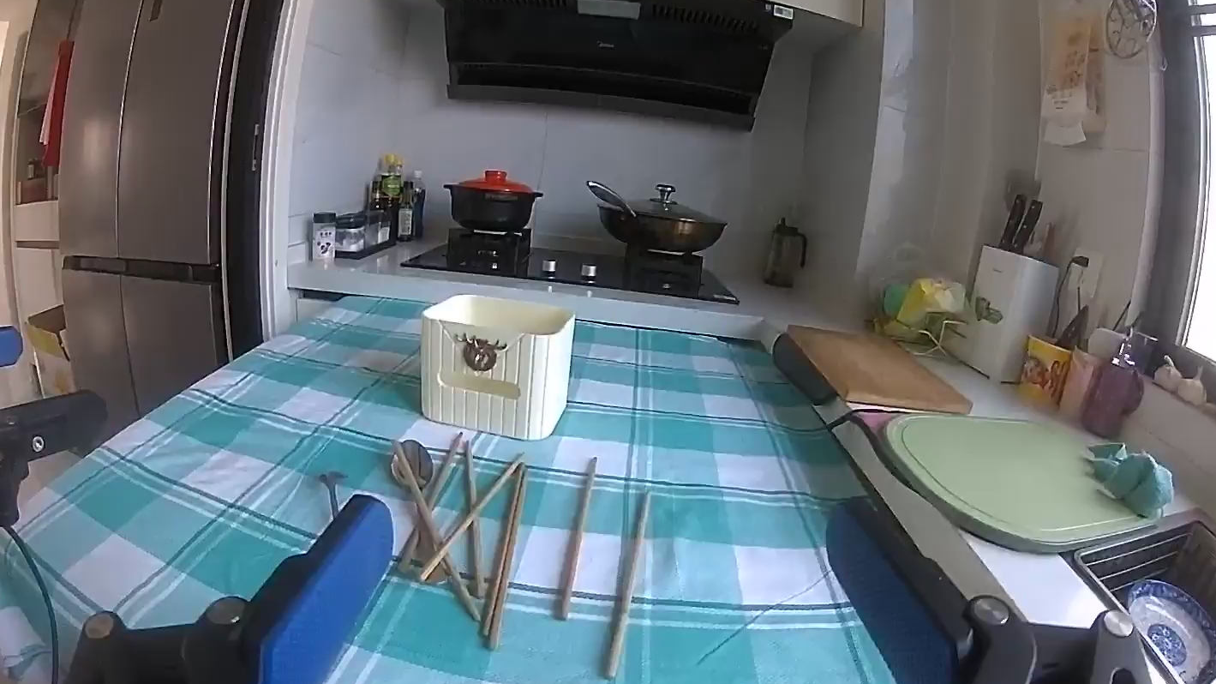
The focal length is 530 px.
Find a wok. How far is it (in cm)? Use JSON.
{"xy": [661, 226], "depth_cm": 116.4}
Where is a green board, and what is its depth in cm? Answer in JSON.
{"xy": [1014, 482], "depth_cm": 42.0}
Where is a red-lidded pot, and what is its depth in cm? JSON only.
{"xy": [490, 203], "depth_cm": 120.7}
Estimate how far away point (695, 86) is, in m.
1.299
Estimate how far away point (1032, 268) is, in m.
0.736
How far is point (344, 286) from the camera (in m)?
1.021
